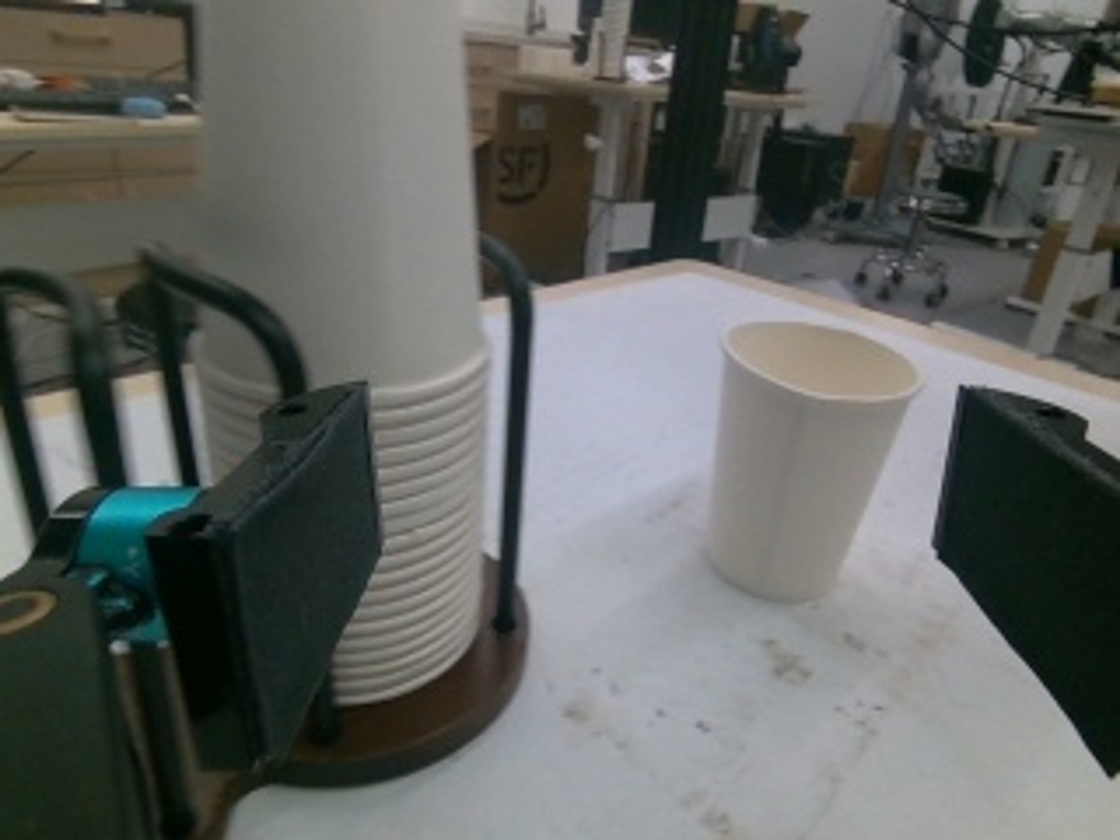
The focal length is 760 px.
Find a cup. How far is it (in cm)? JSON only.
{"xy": [775, 533], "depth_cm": 27.5}
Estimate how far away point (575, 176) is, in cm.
268.3
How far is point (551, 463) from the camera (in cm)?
36.7
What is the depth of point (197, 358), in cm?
18.1
